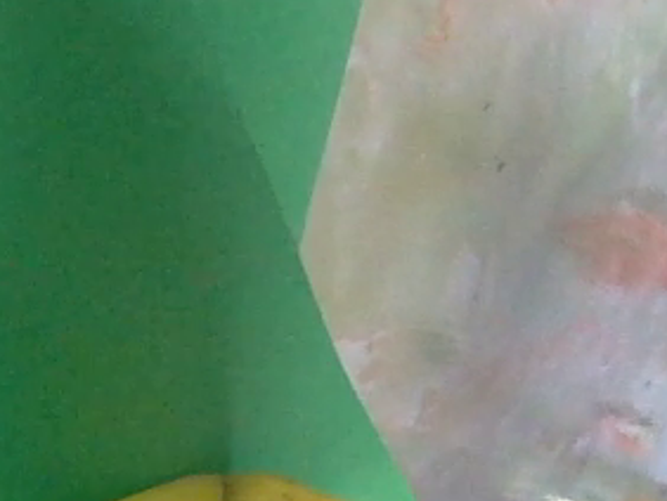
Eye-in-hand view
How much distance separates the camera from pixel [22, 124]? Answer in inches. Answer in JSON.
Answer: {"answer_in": 2.8}
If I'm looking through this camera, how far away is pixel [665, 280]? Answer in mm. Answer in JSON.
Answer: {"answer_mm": 325}
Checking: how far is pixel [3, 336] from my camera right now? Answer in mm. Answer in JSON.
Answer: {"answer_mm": 81}
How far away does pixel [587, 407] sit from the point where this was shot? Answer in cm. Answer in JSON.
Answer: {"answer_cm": 29.0}
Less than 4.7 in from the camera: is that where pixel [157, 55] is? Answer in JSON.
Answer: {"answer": true}
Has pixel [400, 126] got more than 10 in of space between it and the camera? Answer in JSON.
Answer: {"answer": false}
